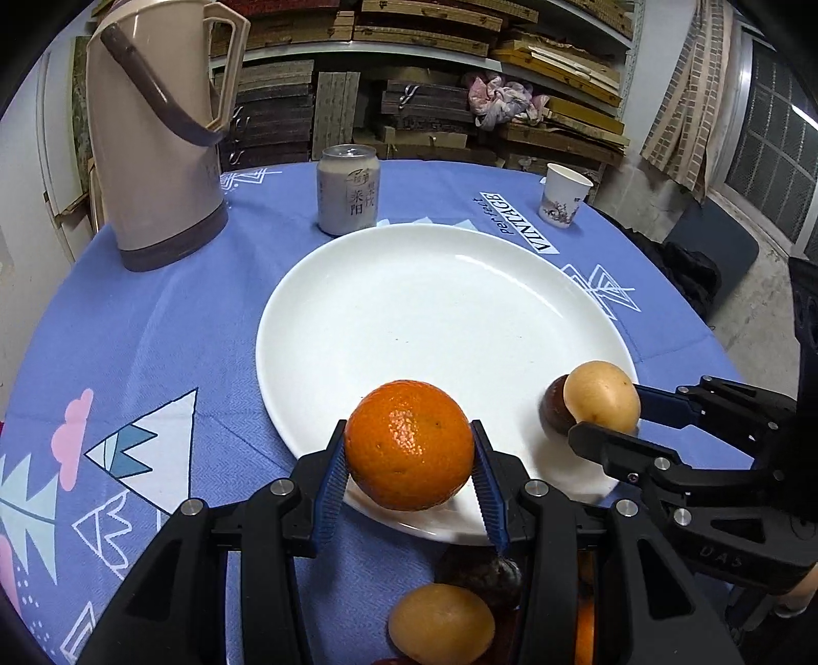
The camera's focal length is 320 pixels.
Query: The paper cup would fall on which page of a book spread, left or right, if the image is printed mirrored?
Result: left
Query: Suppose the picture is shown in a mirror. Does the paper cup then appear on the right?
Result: no
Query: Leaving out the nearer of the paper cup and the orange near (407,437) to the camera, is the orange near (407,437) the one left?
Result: no
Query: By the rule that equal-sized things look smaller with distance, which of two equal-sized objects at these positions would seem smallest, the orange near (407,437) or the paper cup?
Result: the paper cup
